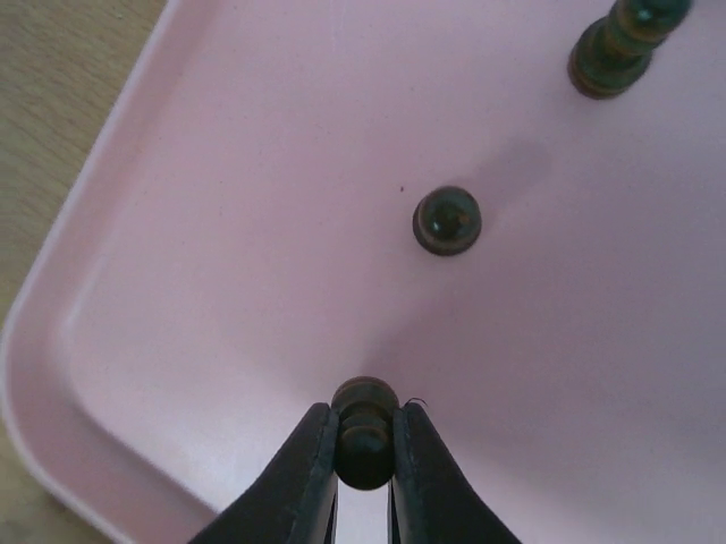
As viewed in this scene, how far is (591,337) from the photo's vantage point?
100 millimetres

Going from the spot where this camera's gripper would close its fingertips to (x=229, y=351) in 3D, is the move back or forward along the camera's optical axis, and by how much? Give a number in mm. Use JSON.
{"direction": "forward", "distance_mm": 19}

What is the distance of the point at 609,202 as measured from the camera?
99mm

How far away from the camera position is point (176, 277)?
11.6 centimetres

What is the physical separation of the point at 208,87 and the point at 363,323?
72 mm

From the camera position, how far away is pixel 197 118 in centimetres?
11.4

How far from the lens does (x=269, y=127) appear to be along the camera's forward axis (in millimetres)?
111

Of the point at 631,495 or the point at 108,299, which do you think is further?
the point at 108,299

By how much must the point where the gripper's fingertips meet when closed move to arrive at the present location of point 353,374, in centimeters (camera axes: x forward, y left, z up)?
(1.4, 0.4, 0.9)

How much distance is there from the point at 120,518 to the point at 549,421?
0.11m

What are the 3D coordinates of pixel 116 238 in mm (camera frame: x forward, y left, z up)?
(118, 66, 9)

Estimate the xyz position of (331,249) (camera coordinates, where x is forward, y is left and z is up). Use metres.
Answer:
(0.109, 0.008, 0.005)

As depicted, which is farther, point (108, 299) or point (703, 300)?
point (108, 299)

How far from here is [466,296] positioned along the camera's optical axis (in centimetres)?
10.4

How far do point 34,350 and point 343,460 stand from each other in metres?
0.09

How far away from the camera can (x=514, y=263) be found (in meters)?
0.10

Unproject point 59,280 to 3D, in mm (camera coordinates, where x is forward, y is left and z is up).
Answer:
(115, 79, -2)

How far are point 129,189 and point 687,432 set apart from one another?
0.480 ft

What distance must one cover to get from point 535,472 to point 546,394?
0.060 ft

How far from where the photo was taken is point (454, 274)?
0.344 ft

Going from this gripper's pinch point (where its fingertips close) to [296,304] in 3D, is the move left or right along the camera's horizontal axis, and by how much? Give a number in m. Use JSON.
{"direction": "left", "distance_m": 0.018}

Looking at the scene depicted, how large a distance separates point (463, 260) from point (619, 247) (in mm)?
35

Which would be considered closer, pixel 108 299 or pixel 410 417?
pixel 410 417

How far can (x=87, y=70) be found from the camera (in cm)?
12.2

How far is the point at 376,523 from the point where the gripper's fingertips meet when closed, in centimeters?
3.1
